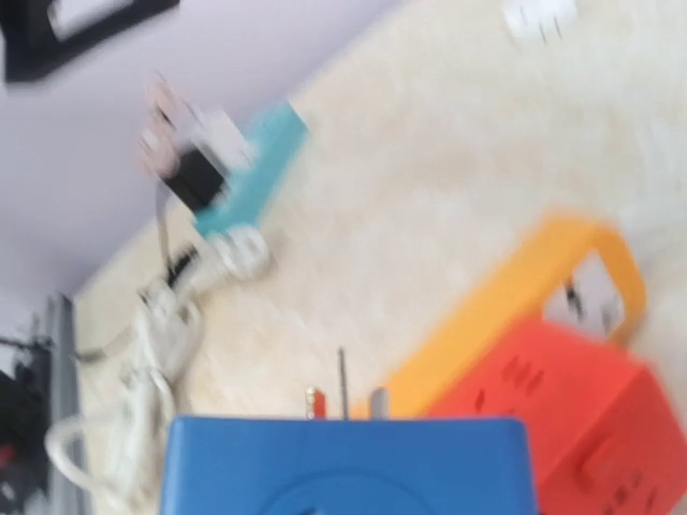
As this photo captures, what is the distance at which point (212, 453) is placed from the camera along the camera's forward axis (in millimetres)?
80

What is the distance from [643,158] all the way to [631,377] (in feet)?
0.613

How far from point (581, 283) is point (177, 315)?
306 mm

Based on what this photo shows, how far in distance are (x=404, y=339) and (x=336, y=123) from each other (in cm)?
28.2

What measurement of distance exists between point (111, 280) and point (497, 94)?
0.433 metres

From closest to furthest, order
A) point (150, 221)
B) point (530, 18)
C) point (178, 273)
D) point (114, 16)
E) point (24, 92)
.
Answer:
point (114, 16), point (530, 18), point (178, 273), point (24, 92), point (150, 221)

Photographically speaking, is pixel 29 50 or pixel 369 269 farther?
pixel 369 269

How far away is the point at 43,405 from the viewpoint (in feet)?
1.500

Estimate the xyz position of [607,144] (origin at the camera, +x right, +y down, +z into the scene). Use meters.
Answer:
(0.157, -0.066, 0.297)

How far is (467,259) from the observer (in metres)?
0.302

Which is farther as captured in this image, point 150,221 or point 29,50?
point 150,221

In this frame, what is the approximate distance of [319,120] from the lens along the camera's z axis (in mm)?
535

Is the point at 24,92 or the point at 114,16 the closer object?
the point at 114,16

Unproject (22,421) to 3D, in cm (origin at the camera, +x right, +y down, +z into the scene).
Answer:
(-28.0, 14.4, 43.3)

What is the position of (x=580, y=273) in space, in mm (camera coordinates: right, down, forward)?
(90, 6, 194)

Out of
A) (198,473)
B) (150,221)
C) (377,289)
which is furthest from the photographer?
(150,221)

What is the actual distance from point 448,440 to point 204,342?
0.331 meters

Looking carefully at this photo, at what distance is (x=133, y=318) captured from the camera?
48.1cm

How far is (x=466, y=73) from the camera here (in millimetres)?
439

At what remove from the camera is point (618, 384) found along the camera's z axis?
0.441 ft

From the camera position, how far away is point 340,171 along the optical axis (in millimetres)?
445

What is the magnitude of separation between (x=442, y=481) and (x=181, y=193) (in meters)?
0.412

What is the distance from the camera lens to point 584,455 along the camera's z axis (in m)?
0.131
